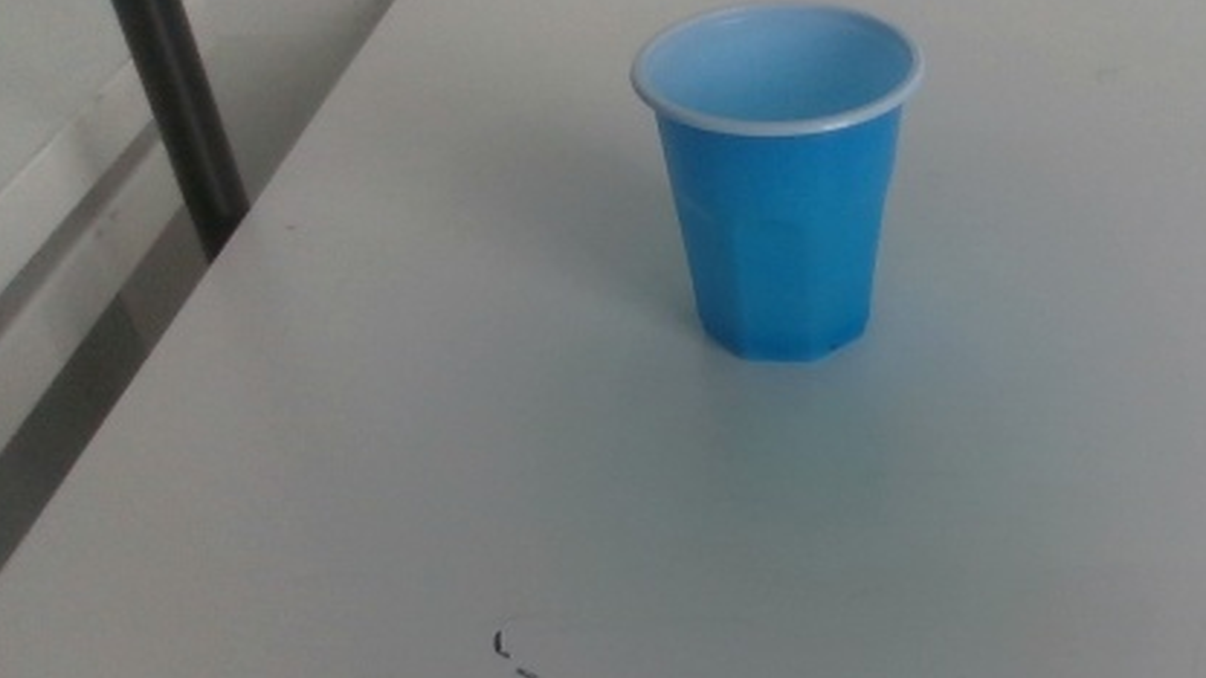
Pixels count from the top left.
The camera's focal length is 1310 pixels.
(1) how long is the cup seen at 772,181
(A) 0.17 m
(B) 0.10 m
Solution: B
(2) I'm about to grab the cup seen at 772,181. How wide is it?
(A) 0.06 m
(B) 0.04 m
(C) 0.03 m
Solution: A
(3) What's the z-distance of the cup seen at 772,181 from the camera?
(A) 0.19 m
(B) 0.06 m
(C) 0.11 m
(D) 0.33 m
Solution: D
